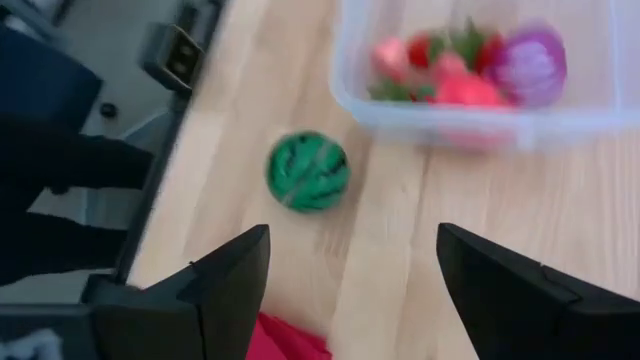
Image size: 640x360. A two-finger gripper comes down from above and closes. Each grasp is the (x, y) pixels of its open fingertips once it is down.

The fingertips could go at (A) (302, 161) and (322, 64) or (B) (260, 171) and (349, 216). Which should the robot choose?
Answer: B

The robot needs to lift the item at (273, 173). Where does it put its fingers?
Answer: [[270, 213], [352, 141]]

